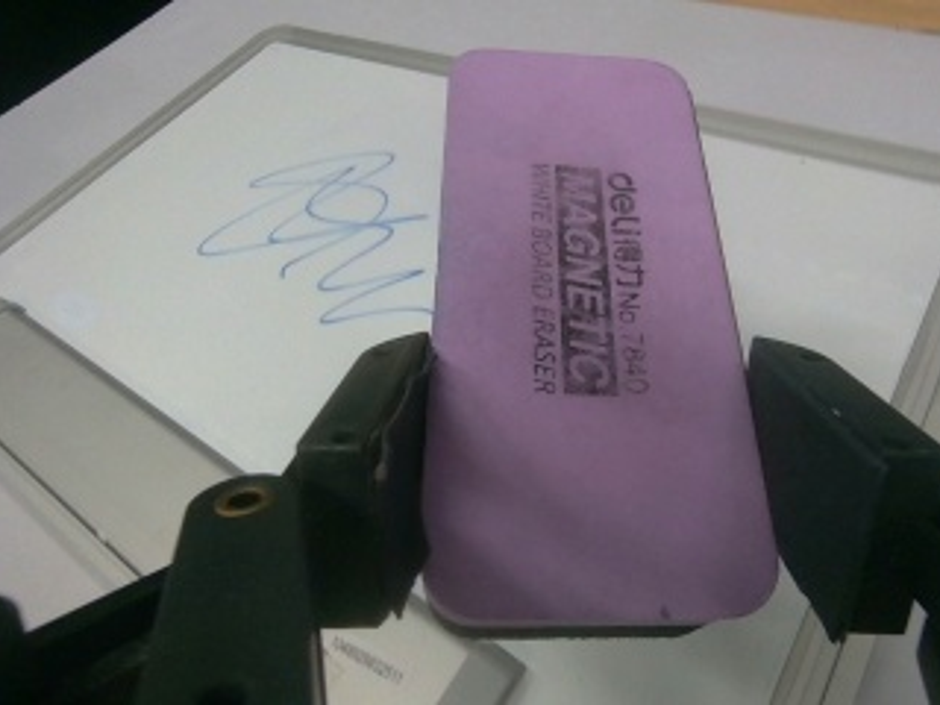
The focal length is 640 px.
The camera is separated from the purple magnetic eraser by 3.4 inches.
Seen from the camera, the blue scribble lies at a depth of 12.4 inches.
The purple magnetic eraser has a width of 1.8 inches.
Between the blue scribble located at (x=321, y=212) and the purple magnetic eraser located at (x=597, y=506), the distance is 10.6 inches.
